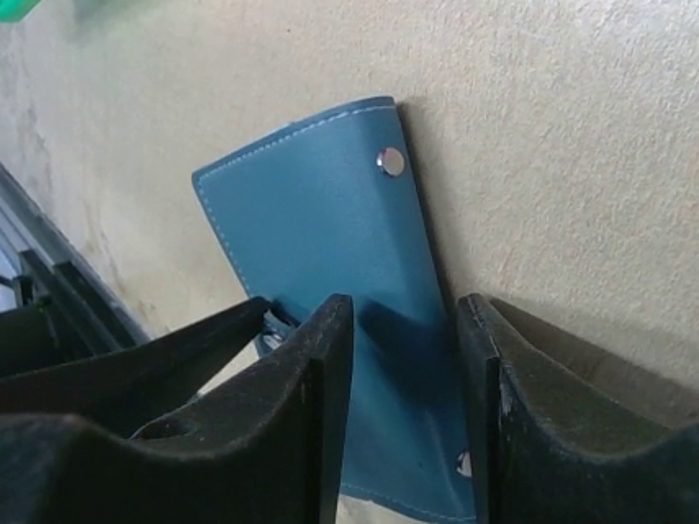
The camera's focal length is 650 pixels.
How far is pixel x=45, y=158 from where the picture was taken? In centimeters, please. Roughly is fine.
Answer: About 45 cm from the camera.
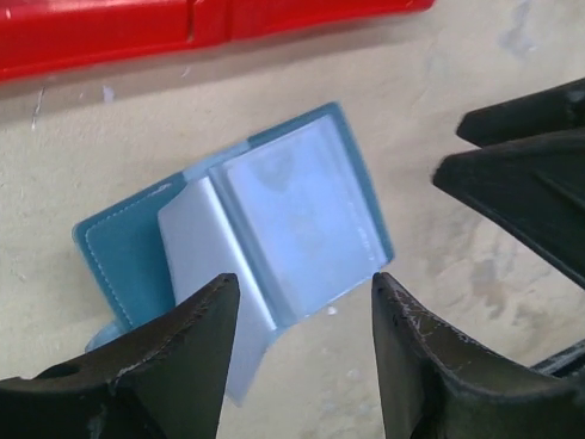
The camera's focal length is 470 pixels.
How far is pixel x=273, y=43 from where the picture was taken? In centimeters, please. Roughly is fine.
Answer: About 24 cm from the camera.
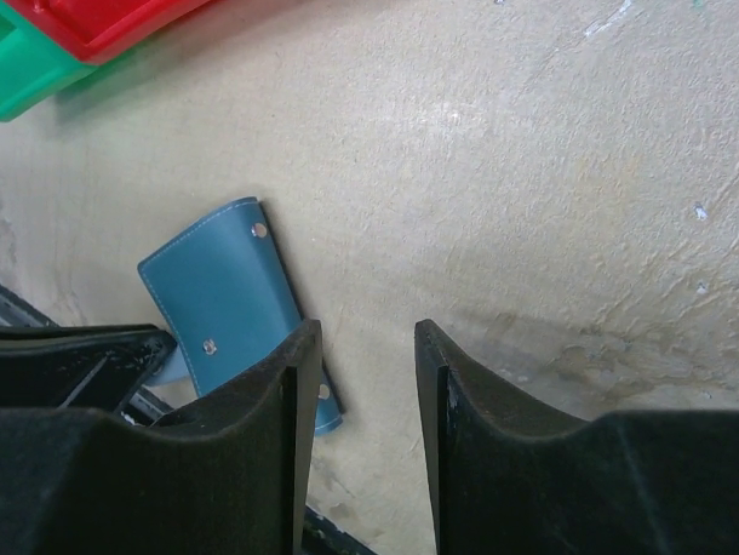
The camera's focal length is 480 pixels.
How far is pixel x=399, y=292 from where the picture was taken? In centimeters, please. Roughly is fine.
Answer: About 18 cm from the camera.
